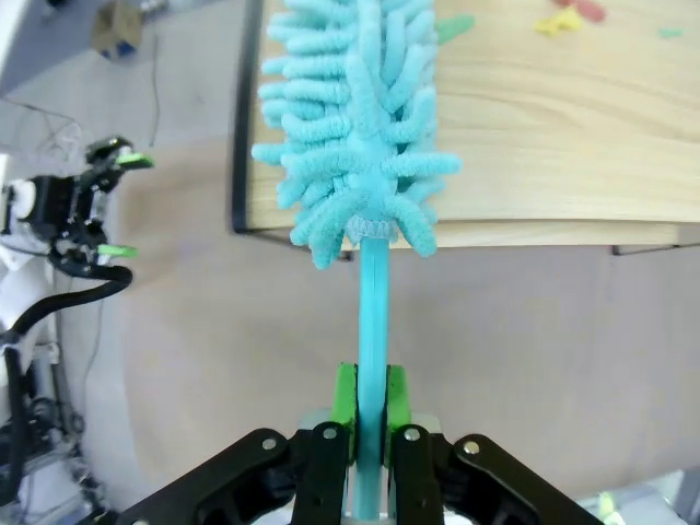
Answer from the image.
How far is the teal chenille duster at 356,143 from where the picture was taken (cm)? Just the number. 13.1
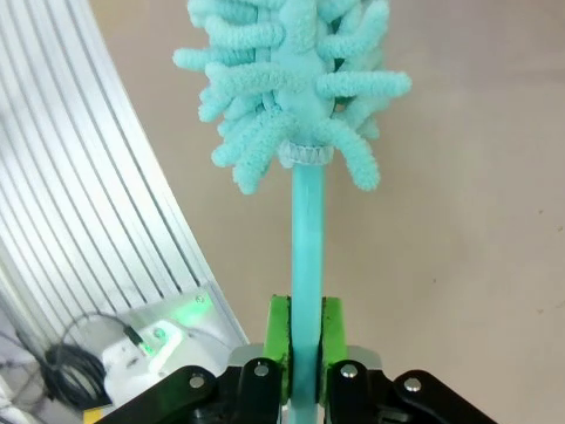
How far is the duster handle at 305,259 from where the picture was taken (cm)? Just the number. 12.9
